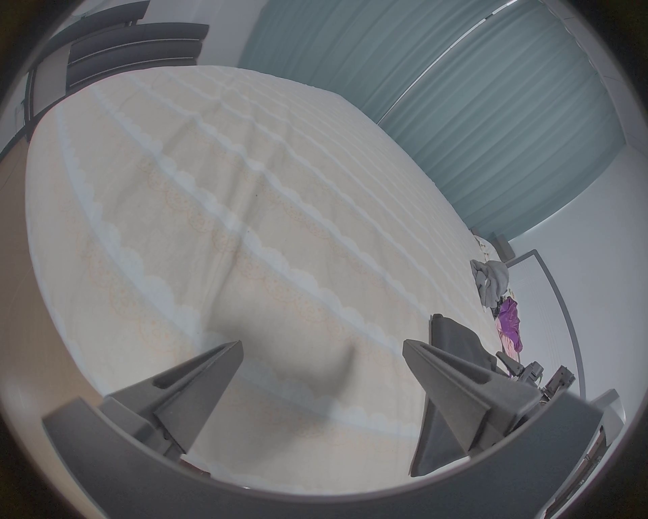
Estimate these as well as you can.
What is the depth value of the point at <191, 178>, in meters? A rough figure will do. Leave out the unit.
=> 0.12
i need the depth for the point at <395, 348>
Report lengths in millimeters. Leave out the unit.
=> 164
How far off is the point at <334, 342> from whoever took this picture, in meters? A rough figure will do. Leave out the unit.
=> 0.13
